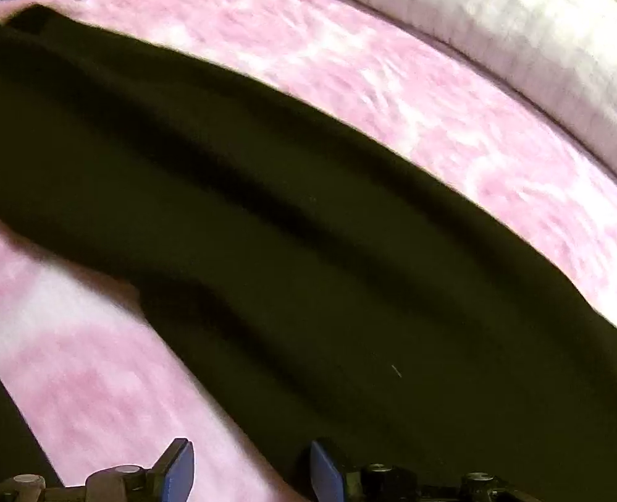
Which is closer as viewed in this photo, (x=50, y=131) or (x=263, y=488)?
(x=263, y=488)

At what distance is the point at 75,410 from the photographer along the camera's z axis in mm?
165

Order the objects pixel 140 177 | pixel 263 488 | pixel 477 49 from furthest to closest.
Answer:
pixel 477 49, pixel 140 177, pixel 263 488

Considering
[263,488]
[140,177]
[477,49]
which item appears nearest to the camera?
[263,488]

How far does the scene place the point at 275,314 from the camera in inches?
7.99

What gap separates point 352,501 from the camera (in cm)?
9.3

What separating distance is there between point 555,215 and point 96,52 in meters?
0.370

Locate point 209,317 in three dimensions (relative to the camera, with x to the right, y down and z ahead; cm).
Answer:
(-4.3, 2.9, 20.0)

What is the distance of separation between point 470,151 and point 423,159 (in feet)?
0.179

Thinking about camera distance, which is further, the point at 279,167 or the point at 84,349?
the point at 279,167

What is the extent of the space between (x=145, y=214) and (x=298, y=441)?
0.426 feet

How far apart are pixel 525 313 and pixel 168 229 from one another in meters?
0.197

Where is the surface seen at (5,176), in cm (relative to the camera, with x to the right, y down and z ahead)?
(-16.6, -4.9, 22.0)

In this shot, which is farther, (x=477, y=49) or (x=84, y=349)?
(x=477, y=49)

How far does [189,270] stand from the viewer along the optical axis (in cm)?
20.6

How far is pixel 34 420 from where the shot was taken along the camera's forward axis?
0.157 meters

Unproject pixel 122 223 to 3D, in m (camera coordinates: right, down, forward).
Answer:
(-0.089, -0.015, 0.213)

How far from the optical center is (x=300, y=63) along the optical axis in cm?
37.4

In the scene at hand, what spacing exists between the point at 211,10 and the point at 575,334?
0.414 metres

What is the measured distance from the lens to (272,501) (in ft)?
0.539

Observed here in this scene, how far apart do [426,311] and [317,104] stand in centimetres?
18.5

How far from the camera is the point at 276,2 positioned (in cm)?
45.7

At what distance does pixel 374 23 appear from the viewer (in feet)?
1.558
